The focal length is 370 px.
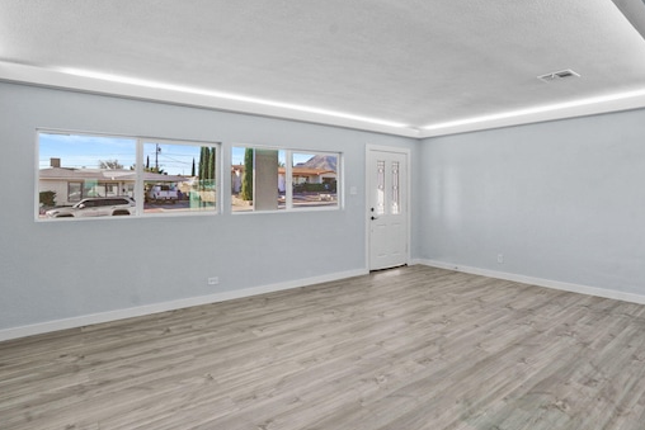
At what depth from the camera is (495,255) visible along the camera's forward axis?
6029 mm

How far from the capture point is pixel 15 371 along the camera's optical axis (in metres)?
3.21

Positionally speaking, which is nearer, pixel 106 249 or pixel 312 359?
pixel 312 359

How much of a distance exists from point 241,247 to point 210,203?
0.73m

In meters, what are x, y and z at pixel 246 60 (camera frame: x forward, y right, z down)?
(3.45, -0.69, -1.44)

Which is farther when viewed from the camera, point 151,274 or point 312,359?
point 151,274

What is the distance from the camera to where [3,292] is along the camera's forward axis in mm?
3846

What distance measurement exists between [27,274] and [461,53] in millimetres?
4632

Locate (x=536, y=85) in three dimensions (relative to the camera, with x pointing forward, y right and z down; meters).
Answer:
(3.99, 2.46, -1.48)

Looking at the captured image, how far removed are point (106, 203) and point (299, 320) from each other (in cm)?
253

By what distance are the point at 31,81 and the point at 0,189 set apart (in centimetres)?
107

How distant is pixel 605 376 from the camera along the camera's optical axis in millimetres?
2716

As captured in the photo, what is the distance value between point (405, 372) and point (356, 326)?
3.55ft

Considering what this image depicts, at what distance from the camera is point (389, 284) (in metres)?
5.72

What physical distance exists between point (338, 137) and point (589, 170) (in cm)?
371

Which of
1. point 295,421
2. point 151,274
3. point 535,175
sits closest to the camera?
point 295,421

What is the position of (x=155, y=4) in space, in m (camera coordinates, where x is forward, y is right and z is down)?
(2.46, -1.07, -1.37)

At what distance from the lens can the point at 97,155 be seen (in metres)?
4.35

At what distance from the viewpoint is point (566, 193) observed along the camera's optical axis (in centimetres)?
507

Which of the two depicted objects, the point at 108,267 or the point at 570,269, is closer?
the point at 108,267

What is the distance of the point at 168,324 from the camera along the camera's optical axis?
13.8 feet

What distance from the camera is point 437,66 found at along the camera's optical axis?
11.3ft

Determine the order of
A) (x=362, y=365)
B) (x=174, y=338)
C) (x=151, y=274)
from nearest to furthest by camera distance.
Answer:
(x=362, y=365), (x=174, y=338), (x=151, y=274)
